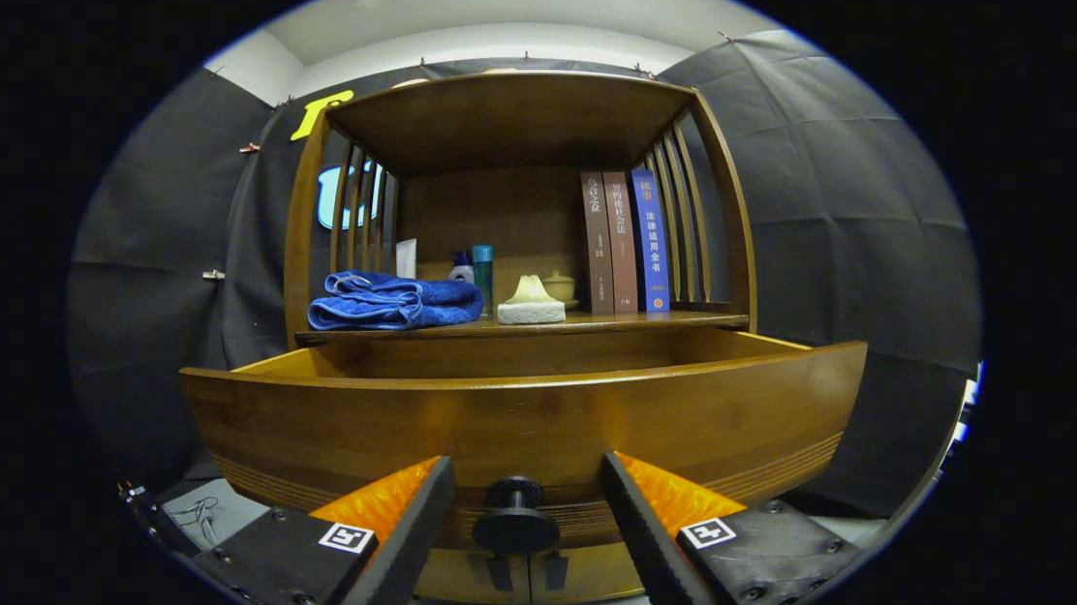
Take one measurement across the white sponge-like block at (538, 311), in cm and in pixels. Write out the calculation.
Physical span ~ 7.1 cm
Edges: (496, 314), (564, 310)
Apparent span = sqrt((564 - 496)**2 + (314 - 310)**2) = 68 px
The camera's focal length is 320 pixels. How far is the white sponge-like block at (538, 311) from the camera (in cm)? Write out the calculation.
Depth = focal length * physical span / apparent span = 320 * 7.1 / 68 = 33.4 cm
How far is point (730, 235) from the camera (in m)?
0.31
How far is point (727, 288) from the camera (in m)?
0.87
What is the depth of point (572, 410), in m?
0.14
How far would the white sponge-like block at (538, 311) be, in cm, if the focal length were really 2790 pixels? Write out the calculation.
Depth = focal length * physical span / apparent span = 2790 * 7.1 / 68 = 291.3 cm
